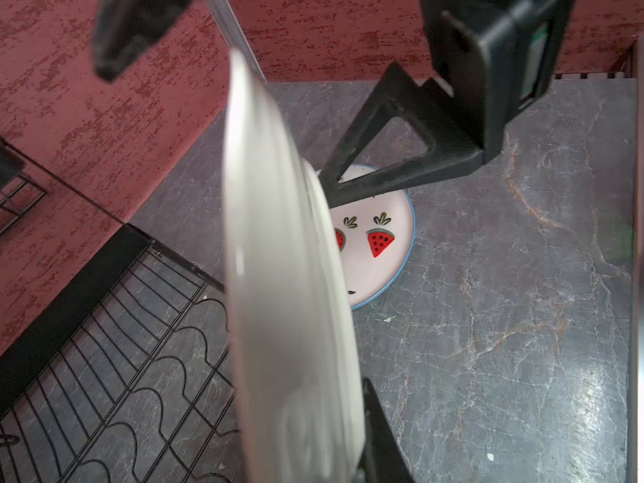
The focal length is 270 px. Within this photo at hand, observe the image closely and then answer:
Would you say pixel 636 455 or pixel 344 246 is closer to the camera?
pixel 636 455

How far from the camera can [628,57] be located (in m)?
0.360

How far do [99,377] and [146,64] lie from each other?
1.671 ft

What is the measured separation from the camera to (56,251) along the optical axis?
486mm

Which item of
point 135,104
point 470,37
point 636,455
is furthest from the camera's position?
point 135,104

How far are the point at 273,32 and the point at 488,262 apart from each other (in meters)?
0.632

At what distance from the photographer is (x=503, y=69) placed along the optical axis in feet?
0.246

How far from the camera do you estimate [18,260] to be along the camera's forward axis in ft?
1.478

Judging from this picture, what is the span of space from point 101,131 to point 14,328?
0.334 metres

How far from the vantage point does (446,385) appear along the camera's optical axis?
0.773 ft

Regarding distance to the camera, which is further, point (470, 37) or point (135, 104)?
point (135, 104)

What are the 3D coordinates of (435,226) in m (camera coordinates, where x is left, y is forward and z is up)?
(-0.134, 0.314, 0.016)

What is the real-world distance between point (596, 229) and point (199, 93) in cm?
72.8

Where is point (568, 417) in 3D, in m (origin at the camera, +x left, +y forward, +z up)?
(-0.190, 0.199, -0.126)

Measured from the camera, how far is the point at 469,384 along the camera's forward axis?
0.230 metres

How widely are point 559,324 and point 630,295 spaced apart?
0.063 metres

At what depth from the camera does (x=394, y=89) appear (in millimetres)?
135

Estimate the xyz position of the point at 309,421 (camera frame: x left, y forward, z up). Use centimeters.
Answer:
(0.3, 6.3, -3.9)

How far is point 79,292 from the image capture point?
384 millimetres

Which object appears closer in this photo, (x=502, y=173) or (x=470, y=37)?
(x=470, y=37)

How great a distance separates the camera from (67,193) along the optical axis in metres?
0.480

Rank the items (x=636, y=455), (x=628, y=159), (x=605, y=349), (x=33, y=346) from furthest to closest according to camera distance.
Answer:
(x=33, y=346) → (x=628, y=159) → (x=605, y=349) → (x=636, y=455)

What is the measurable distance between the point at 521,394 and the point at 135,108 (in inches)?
27.55
